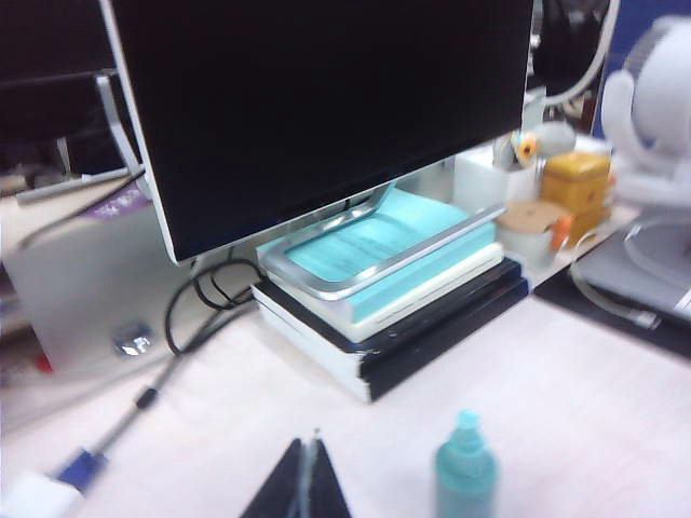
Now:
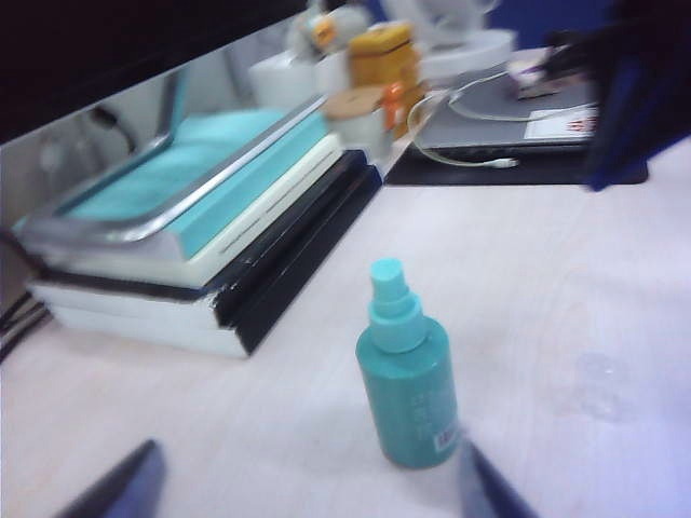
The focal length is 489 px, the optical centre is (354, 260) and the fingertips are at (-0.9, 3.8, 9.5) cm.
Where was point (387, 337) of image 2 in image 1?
[454, 460]
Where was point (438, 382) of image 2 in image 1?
[479, 504]
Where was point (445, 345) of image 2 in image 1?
[494, 481]
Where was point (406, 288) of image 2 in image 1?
[476, 435]
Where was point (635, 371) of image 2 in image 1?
out of view
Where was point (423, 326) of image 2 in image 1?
[480, 466]
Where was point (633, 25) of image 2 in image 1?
out of view
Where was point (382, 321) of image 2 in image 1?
[454, 449]
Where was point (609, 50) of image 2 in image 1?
out of view
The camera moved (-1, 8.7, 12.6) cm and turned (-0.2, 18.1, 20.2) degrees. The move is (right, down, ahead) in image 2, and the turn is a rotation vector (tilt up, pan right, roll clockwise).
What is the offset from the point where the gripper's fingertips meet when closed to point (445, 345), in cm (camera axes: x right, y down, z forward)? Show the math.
In image 1: (494, 481)
Lens distortion: small
With the camera's turn undone = (494, 481) rotated by (0.2, -18.1, -20.2) degrees = (401, 434)
Parallax in y = 434 - 345 = 89 px
Pixels from centre = 434 - 260 = 174 px
Depth = (focal length * move down - pixels from centre * move ahead) / parallax = (489 * 8.7 - 174 * 12.6) / 89 = (4254.3 - 2192.4) / 89 = 2061.9 / 89 = 23.2 cm
Right of the camera = (x - centre x) * depth / focal length = (445 - 354) * 23.2 / 489 = 4.3 cm
Down from the camera = (y - centre y) * depth / focal length = (345 - 260) * 23.2 / 489 = 4.0 cm
From the fingertips = (right, down, depth) - fingertips = (4.3, 4.0, 23.2) - (-0.9, 3.8, 9.5) = (5.2, 0.2, 13.7) cm
Between the fingers? no
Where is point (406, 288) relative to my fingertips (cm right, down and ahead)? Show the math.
In image 1: (476, 435)
Lens distortion: small
With the camera's turn undone = (476, 435) rotated by (0.2, -18.1, -20.2) degrees = (372, 401)
Parallax in y = 401 - 288 = 113 px
Pixels from centre = 401 - 260 = 141 px
Depth = (focal length * move down - pixels from centre * move ahead) / parallax = (489 * 8.7 - 141 * 12.6) / 113 = (4254.3 - 1776.6) / 113 = 2477.7 / 113 = 21.9 cm
Right of the camera = (x - centre x) * depth / focal length = (406 - 354) * 21.9 / 489 = 2.3 cm
Down from the camera = (y - centre y) * depth / focal length = (288 - 260) * 21.9 / 489 = 1.3 cm
From the fingertips = (right, down, depth) - fingertips = (2.3, 1.3, 21.9) - (-0.9, 3.8, 9.5) = (3.2, -2.5, 12.4) cm
Between the fingers? no
